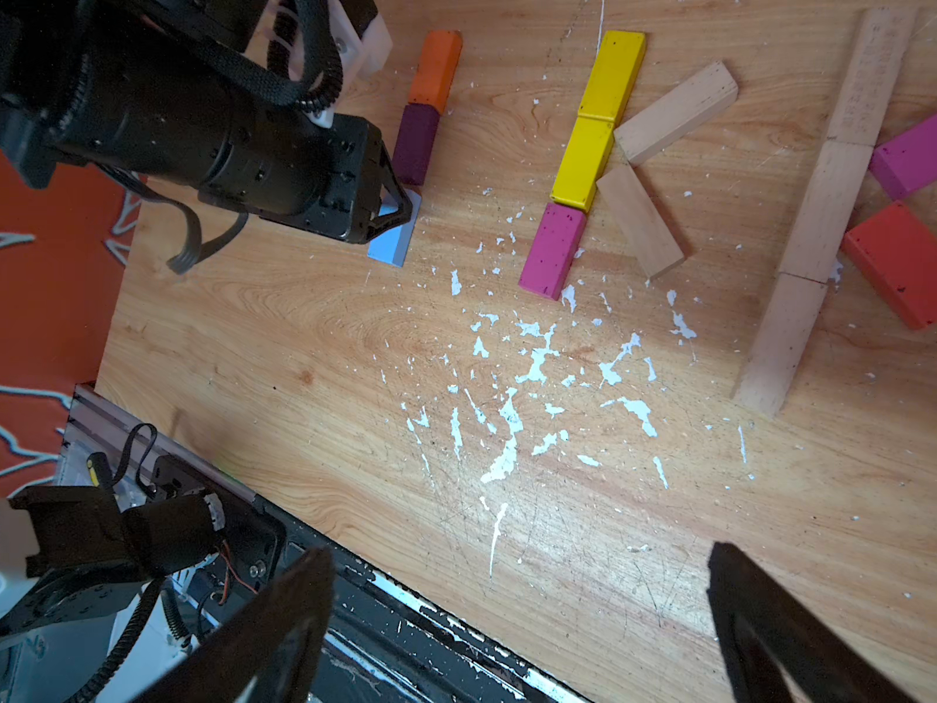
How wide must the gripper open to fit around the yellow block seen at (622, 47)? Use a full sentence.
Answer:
To grasp the yellow block seen at (622, 47), the gripper must open about 31mm.
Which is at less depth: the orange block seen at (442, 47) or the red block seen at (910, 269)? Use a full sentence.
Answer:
In this photo, of the orange block seen at (442, 47) and the red block seen at (910, 269), the one closer to the camera is the red block.
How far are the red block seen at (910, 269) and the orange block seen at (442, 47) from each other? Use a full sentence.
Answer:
The 3D distance between the red block seen at (910, 269) and the orange block seen at (442, 47) comes to 364mm.
